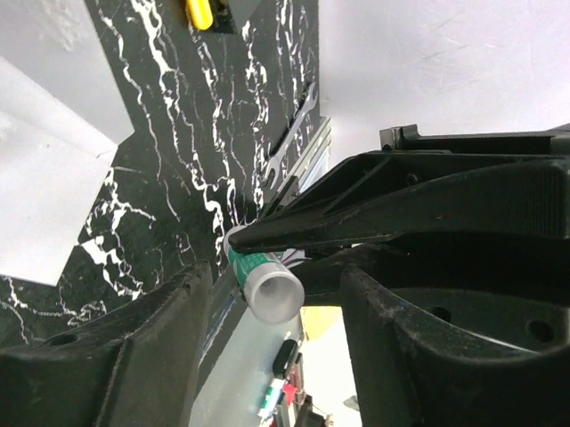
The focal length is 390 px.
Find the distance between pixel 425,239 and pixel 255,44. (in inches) 14.9 in
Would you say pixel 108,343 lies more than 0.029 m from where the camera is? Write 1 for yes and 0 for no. 1
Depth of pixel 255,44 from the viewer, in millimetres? 460 mm
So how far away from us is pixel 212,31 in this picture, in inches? 14.7 in
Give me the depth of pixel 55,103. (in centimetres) 23.7 cm
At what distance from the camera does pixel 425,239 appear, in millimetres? 162 mm
